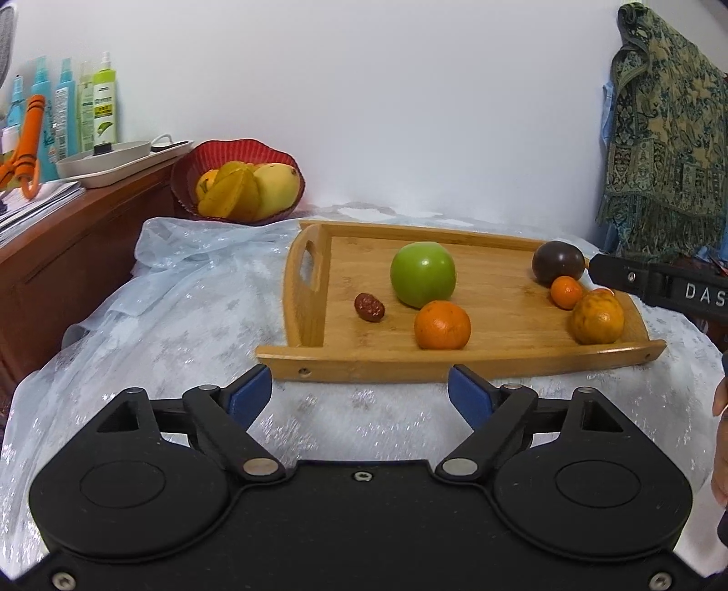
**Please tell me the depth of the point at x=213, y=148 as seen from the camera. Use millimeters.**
Around 538 millimeters

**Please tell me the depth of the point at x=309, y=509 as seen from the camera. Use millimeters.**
Around 49 millimeters

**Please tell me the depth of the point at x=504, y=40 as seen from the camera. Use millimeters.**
Around 515 millimeters

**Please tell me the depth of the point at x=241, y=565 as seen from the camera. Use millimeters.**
Around 35 millimeters

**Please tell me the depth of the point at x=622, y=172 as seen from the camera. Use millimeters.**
Around 586 millimeters

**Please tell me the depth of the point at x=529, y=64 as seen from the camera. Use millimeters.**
Around 538 millimeters

